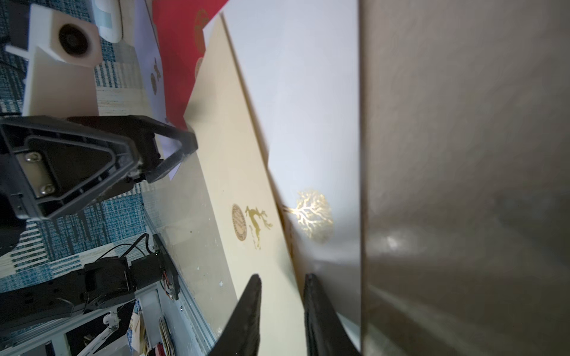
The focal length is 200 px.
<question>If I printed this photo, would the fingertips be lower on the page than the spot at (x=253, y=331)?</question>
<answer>no</answer>
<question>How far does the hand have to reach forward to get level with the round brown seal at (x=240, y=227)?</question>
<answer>2.2 inches</answer>
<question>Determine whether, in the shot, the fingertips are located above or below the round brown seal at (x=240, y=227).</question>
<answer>below</answer>
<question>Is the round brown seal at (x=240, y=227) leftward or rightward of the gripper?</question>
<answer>left</answer>
